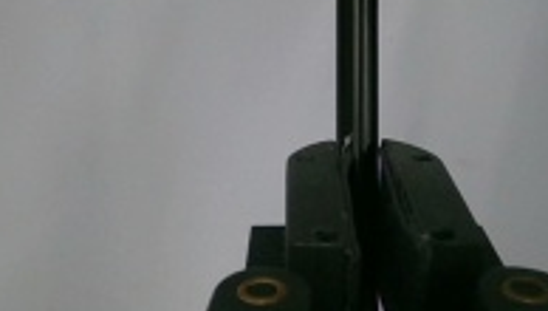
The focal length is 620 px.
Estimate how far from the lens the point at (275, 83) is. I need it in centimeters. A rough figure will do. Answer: 23
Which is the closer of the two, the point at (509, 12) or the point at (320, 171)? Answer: point at (320, 171)
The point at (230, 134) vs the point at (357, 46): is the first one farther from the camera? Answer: yes
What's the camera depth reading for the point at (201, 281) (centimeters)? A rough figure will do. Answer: 21
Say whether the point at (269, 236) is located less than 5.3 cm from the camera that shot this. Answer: no
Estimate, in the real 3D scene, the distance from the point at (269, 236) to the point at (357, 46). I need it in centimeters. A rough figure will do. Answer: 3
